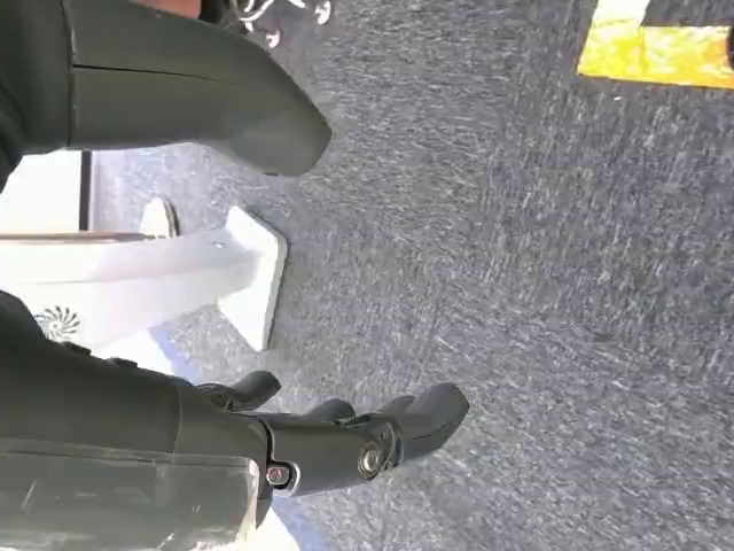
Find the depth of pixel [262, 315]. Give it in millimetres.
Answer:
Looks like 1218mm.
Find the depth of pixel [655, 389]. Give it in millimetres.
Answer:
Looks like 621mm.
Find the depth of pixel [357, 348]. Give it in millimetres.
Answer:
Looks like 1008mm.
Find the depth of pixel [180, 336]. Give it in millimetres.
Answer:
Looks like 1643mm.
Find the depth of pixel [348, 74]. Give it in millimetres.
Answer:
Looks like 992mm.
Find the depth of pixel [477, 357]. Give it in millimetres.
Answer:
Looks like 801mm.
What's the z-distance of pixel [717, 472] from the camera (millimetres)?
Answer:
I'd say 580mm.
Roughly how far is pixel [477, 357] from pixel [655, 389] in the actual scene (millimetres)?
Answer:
I get 250mm.
